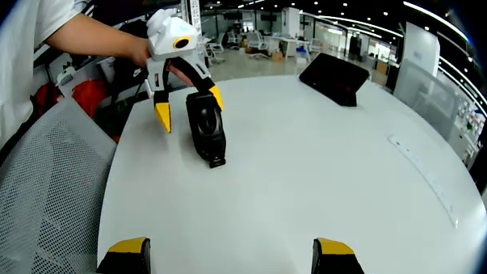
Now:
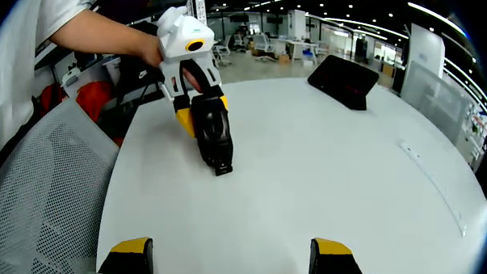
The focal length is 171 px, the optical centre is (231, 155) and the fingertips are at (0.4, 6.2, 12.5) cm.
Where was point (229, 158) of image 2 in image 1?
[222, 152]
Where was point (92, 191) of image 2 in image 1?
[91, 187]
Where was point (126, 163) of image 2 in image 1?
[123, 160]
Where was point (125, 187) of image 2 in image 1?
[124, 183]
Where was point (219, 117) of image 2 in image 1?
[212, 113]
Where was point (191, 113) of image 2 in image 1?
[186, 109]
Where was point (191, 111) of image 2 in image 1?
[186, 107]
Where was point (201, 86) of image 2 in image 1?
[194, 83]
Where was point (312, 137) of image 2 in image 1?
[303, 132]
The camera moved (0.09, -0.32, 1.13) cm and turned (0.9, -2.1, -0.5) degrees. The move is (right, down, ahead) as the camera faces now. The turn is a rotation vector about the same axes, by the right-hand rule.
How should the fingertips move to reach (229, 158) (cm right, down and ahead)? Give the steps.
Same point in image 1: (222, 152)
Lens distortion: small
Corrected for the turn = (222, 152) rotated by (-0.9, 2.1, 0.5) degrees = (228, 155)
Parallax in y = 155 - 158 = -3 px, too small to triangulate
Estimated depth ≈ 23.2 cm
Right of the camera = (x - centre x) * depth / focal length = (229 - 231) * 23.2 / 171 = -0.3 cm
Down from the camera = (y - centre y) * depth / focal length = (158 - 155) * 23.2 / 171 = 0.4 cm
Offset = (right, down, depth) - fingertips = (-0.3, 0.4, 23.2) - (0.4, 6.2, 12.5) = (-0.7, -5.8, 10.7) cm
Between the fingers? no
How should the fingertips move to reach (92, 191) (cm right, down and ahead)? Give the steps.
Same point in image 1: (91, 187)
Lens distortion: too large to triangulate
Estimated depth ≈ 21.4 cm
Right of the camera ≈ -23.5 cm
Down from the camera ≈ 6.0 cm
Offset = (right, down, depth) - fingertips = (-23.5, 6.0, 21.4) - (0.4, 6.2, 12.5) = (-23.9, -0.2, 8.9) cm
Between the fingers? no
